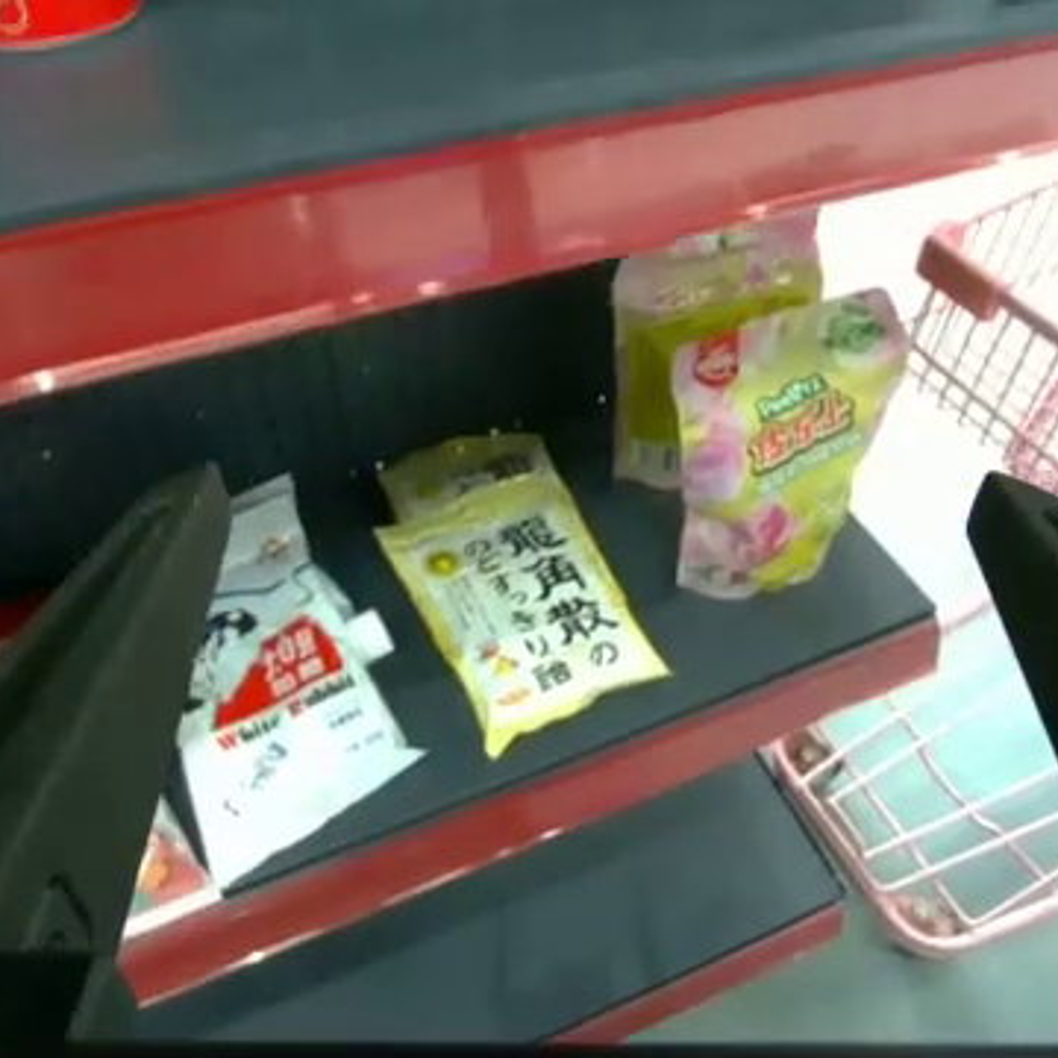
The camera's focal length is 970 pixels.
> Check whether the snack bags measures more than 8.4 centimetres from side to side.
Yes
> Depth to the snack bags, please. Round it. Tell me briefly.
Roughly 66 centimetres from the viewpoint.
